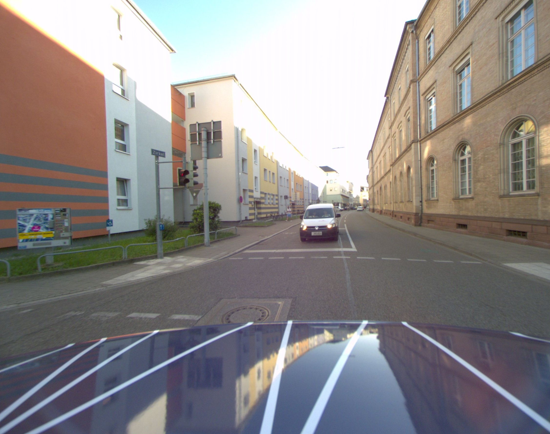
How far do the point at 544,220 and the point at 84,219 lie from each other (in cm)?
1659

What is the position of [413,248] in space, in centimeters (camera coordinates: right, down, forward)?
(569, 130, 872)

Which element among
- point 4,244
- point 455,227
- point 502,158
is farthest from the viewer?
point 455,227

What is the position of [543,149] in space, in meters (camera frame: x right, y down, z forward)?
(8.58, -2.14, 6.41)

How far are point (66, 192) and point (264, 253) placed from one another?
778 cm

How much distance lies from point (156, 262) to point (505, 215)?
1284 cm

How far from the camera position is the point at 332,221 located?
1052 cm

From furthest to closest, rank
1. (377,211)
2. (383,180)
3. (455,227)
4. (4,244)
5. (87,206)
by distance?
(377,211) > (383,180) > (455,227) > (87,206) > (4,244)

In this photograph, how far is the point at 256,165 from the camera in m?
22.7

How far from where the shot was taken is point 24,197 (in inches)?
306

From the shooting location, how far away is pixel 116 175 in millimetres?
11065

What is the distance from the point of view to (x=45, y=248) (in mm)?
6163

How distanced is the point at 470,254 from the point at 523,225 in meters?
2.24

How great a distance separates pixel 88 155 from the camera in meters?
9.74

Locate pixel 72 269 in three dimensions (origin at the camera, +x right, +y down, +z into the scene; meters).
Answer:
(-5.48, 1.43, 6.56)

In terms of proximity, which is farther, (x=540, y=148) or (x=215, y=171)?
(x=215, y=171)

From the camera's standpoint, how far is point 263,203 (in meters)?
24.5

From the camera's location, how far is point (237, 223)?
61.7 feet

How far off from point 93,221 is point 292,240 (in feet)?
29.1

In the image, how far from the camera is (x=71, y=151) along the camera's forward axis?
912 centimetres

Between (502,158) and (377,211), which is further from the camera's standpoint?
(377,211)

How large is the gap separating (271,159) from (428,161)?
1772 cm
